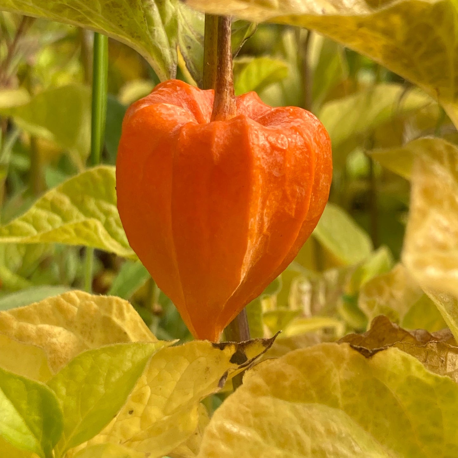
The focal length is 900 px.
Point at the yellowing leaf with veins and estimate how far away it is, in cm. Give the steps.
Position in the image: (390, 294)
Edge pixels: (359, 307), (416, 283)
Span in pixels = sqrt((416 - 359)^2 + (307 - 283)^2) = 62 px
Actual span ≈ 1.9 cm
Depth = focal length * actual span / span in pixels = 900 * 1.9 / 62 = 27.6 cm
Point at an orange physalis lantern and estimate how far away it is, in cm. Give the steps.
Position in the image: (219, 197)
Edge pixels: (206, 338), (239, 96)
Span in pixels = sqrt((239 - 206)^2 + (338 - 96)^2) = 244 px
Actual span ≈ 5.0 cm
Depth = focal length * actual span / span in pixels = 900 * 5.0 / 244 = 18.4 cm
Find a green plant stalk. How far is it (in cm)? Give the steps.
Position in the image: (97, 128)
Edge pixels: (88, 291), (102, 35)
Span in pixels = sqrt((102 - 88)^2 + (291 - 35)^2) = 256 px
Actual span ≈ 7.5 cm
Depth = focal length * actual span / span in pixels = 900 * 7.5 / 256 = 26.4 cm
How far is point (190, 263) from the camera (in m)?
0.186
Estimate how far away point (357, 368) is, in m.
0.196
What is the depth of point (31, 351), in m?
0.209
